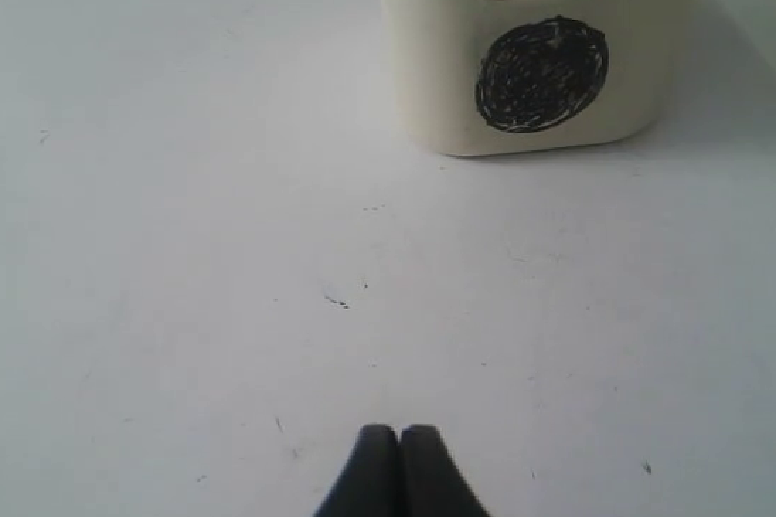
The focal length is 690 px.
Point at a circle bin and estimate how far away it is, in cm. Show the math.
Pixel: (548, 68)
Opposite edges: (394, 68), (671, 68)
Apparent size = 671 - 394 = 277 px
Actual size ~ 14.6 cm
Distance from the camera = focal length * actual size / apparent size = 690 * 14.6 / 277 = 36.4 cm
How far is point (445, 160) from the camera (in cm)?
40.1
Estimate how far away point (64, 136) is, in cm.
44.8
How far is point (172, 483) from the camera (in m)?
0.258
